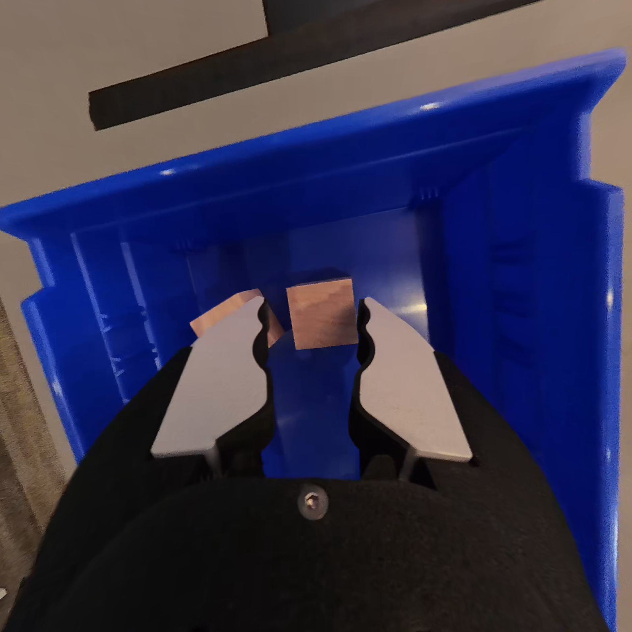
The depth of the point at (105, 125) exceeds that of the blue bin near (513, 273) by 72mm.
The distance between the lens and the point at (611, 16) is 145mm.
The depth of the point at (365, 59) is 163mm.
